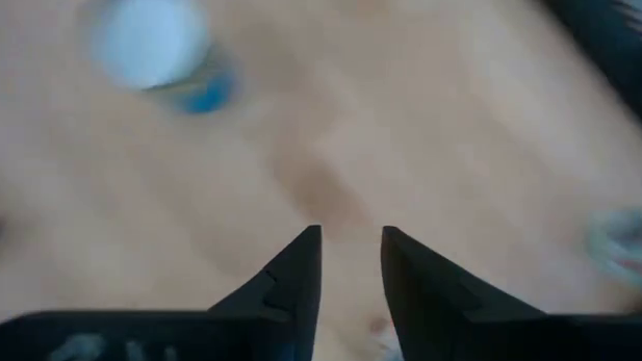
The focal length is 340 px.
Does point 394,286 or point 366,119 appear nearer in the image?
point 394,286

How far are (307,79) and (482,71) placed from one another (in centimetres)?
15.9

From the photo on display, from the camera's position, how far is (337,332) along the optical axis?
31.3 centimetres

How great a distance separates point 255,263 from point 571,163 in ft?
1.003

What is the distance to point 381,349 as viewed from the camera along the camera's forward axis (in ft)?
1.027

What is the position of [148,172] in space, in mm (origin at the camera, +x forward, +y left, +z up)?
(307, 157, 8)

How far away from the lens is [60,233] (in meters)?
0.309

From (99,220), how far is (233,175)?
13.1cm

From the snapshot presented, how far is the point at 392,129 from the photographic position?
305 millimetres

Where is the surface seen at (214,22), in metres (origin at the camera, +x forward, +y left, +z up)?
(0.300, 0.095, 0.142)

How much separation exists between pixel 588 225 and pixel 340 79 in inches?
10.47

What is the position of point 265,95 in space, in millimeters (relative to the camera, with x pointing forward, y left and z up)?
(303, 50, 77)

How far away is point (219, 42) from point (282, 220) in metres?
0.170

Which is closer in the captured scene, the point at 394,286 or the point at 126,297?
the point at 394,286

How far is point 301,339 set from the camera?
0.209 feet

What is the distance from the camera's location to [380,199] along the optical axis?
30.7 centimetres

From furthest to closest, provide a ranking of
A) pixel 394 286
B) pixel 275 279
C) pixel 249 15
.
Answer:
pixel 249 15
pixel 394 286
pixel 275 279

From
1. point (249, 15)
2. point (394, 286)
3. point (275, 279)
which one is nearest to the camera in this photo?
point (275, 279)

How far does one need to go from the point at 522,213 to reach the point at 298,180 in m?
0.209

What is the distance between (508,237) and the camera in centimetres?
30.9

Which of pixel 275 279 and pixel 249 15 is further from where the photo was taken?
pixel 249 15

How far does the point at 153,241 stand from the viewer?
0.310 metres

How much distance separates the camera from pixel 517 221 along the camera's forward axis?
0.308m
